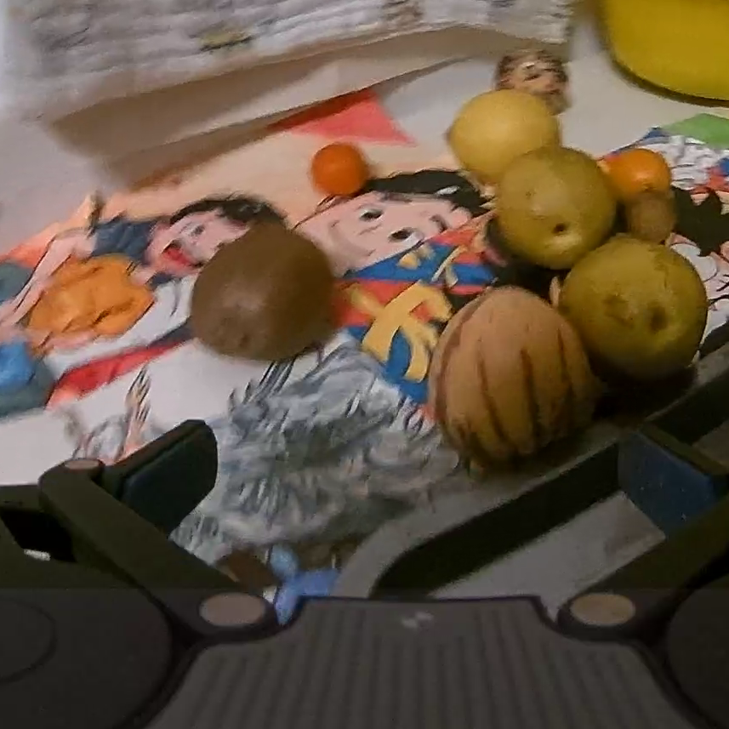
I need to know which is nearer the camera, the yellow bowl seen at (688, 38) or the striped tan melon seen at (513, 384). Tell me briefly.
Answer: The striped tan melon is the nearer one.
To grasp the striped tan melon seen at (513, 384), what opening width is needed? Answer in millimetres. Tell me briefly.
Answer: Around 52 mm across.
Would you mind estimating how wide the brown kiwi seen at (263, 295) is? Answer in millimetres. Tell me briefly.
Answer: The brown kiwi seen at (263, 295): about 55 mm.
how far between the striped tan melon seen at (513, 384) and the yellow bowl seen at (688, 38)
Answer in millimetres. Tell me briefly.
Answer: It's about 336 mm.
